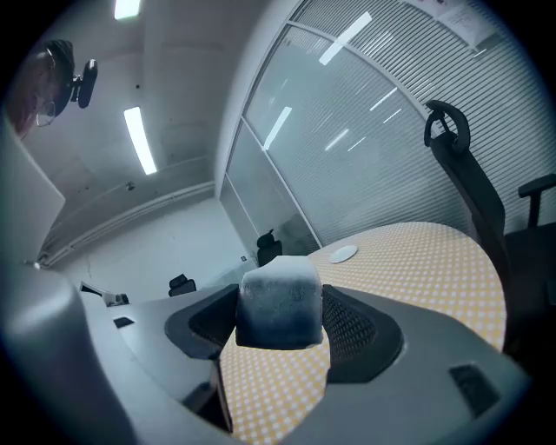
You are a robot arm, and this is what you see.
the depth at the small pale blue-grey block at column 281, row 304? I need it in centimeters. Somewhere near 7.9cm.
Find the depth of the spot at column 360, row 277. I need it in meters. Around 0.365m.
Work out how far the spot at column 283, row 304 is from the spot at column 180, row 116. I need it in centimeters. approx 301.8cm
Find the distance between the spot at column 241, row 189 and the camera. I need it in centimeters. That's 188.9cm.
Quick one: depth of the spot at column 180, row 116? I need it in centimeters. It's roughly 162.3cm from the lens.
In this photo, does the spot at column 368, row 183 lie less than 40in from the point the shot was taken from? Yes
